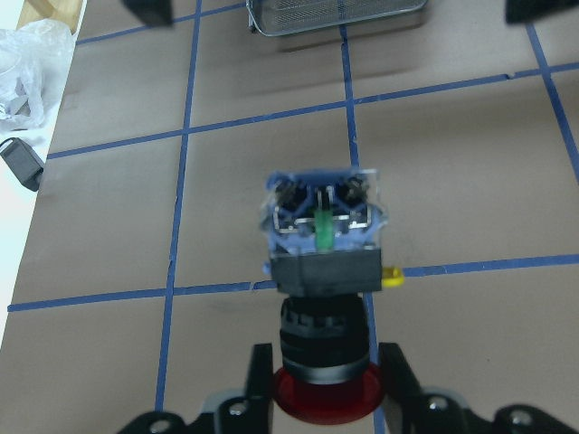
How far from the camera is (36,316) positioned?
549 millimetres

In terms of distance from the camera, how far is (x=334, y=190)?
0.429 ft

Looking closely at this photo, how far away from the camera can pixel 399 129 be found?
0.528 meters

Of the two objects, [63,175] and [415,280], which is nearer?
[415,280]

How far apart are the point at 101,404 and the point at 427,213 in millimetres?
433

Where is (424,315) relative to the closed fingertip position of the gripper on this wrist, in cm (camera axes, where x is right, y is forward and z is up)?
(12.4, 27.3, -4.4)

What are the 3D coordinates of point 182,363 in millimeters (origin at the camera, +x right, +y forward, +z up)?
(-127, 476, -168)

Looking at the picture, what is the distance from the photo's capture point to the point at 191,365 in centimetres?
47.2

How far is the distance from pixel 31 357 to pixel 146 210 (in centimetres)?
23.2

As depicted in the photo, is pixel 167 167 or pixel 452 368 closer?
pixel 452 368

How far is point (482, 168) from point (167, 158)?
41.6cm

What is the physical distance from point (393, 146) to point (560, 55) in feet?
0.767

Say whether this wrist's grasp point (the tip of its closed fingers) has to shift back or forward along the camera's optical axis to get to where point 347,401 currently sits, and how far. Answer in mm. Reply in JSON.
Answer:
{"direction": "back", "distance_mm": 25}

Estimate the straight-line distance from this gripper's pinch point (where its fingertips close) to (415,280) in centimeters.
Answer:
31.3

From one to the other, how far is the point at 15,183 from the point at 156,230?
0.905 feet

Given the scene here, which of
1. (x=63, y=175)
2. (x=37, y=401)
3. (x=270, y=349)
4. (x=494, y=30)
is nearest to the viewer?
(x=270, y=349)

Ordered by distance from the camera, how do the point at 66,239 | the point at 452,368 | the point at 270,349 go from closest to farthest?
1. the point at 270,349
2. the point at 452,368
3. the point at 66,239

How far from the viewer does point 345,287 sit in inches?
5.03

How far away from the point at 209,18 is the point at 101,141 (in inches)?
10.64

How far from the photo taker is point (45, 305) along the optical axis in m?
0.554

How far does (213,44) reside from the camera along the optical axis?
0.670 meters

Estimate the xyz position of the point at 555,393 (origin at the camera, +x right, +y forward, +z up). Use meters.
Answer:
(0.239, 0.379, -0.162)

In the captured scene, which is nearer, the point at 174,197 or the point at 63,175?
the point at 174,197

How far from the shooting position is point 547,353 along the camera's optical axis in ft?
1.293

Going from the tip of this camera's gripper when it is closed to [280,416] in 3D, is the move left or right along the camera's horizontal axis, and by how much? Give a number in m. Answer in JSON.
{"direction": "left", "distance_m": 0.025}

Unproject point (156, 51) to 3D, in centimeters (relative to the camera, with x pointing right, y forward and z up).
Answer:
(-22.9, 69.7, 27.6)

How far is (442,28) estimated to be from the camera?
573 mm
